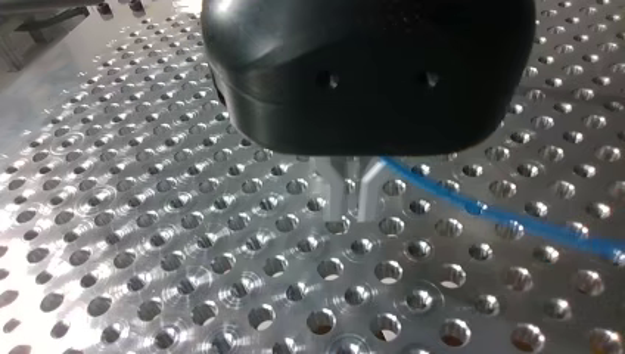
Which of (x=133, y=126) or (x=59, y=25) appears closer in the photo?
(x=133, y=126)

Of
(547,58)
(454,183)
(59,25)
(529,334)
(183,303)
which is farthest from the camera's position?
(59,25)

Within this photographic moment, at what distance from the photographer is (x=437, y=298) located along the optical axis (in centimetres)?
14.3

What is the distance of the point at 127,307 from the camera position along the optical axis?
0.158 metres

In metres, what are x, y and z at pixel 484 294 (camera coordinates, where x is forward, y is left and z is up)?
(0.142, -0.053, -0.033)

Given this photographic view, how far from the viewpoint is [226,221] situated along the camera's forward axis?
18.0 cm

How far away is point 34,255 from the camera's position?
183 millimetres

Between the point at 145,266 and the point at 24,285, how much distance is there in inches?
1.89

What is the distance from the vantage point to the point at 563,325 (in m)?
0.131

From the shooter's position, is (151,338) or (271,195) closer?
(151,338)

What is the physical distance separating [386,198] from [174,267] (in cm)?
8.6

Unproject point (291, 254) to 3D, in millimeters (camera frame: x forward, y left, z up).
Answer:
(164, 10, -23)

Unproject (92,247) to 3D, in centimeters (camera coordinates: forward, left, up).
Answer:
(18.1, 9.1, -2.3)

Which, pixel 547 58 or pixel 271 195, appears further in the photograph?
pixel 547 58

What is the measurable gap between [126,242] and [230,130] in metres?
0.076

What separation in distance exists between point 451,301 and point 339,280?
0.121 ft

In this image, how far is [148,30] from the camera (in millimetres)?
323

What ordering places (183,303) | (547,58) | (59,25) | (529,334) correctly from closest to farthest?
(529,334) → (183,303) → (547,58) → (59,25)

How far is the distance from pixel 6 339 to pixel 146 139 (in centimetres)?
11.0

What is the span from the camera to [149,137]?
0.229 metres

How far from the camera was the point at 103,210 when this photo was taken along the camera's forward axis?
196mm

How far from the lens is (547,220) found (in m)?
0.158

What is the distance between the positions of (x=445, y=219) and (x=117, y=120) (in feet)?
0.607
